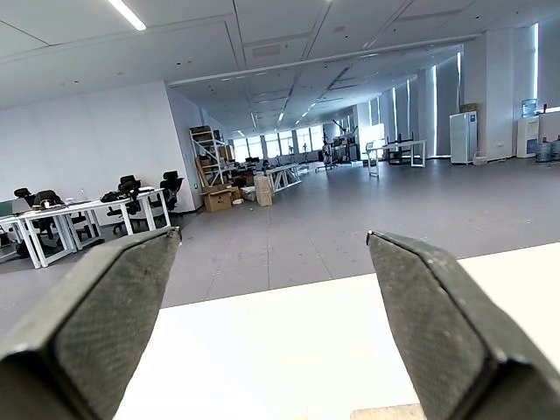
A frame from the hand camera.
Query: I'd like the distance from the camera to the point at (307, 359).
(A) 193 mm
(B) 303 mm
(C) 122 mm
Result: (B) 303 mm
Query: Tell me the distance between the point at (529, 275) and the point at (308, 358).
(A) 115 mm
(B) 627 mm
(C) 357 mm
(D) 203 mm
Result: (C) 357 mm
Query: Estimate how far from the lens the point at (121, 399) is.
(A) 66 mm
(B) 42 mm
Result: (A) 66 mm
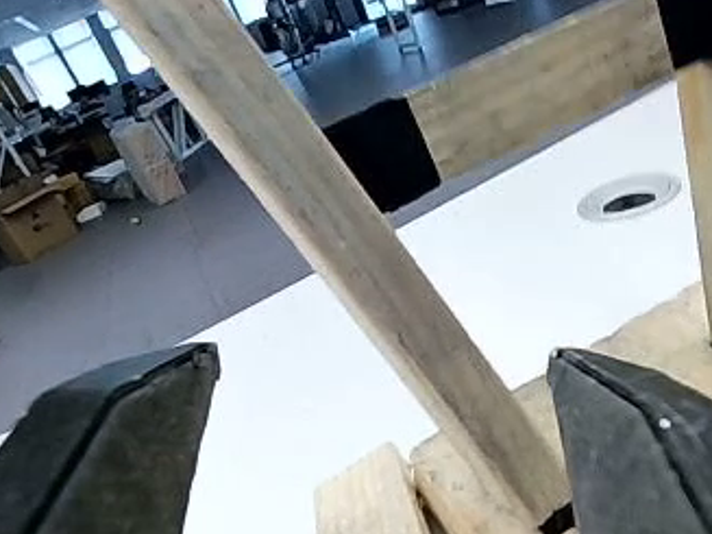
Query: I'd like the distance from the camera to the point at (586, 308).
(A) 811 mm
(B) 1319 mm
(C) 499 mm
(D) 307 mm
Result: (D) 307 mm
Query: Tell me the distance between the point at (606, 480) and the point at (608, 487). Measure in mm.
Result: 1 mm
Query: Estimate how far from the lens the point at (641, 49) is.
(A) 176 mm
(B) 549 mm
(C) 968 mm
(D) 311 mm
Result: (A) 176 mm
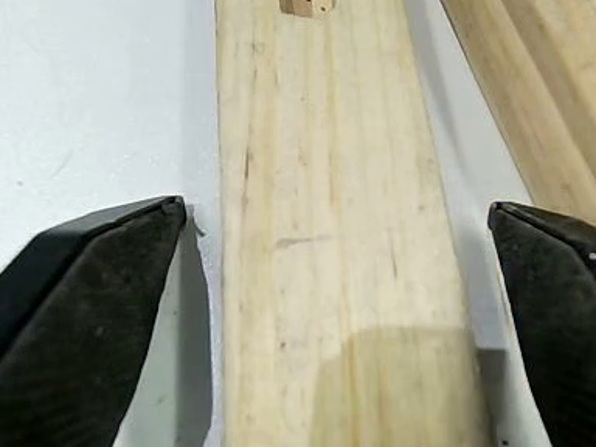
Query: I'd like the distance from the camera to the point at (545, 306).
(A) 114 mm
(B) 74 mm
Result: (B) 74 mm
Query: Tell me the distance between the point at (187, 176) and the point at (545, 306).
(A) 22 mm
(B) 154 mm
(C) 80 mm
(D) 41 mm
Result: (C) 80 mm
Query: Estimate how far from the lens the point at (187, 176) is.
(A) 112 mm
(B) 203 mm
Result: (A) 112 mm
